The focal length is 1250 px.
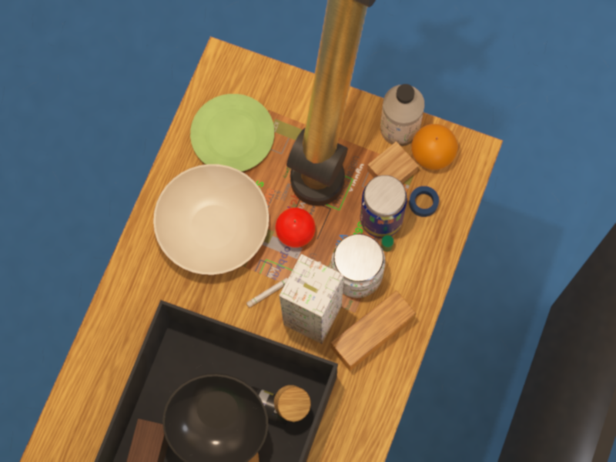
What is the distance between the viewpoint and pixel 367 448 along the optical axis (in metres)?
2.04

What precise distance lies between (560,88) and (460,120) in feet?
0.90

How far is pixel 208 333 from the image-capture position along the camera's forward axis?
2.10 meters

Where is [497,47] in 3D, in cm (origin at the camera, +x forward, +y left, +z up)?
(325.2, -49.2, 47.6)

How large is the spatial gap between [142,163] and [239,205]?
42.20 inches

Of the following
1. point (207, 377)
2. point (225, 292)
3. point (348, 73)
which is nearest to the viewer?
point (348, 73)

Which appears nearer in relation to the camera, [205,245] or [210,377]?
[210,377]

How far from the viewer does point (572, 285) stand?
8.983 ft

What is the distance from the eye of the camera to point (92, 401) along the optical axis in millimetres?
2069

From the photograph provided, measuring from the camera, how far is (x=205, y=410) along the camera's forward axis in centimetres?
199.0

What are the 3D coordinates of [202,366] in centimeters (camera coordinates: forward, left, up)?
(208.0, 17.6, -22.4)

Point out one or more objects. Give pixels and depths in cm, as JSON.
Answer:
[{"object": "bowl", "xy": [211, 219], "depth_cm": 215.0}]

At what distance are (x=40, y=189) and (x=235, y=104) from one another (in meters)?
1.11

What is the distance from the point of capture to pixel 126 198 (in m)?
3.15

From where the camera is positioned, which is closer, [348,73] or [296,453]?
[348,73]

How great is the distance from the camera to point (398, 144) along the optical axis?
7.069ft

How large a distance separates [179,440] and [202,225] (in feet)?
1.25

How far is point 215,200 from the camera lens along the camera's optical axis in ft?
7.08
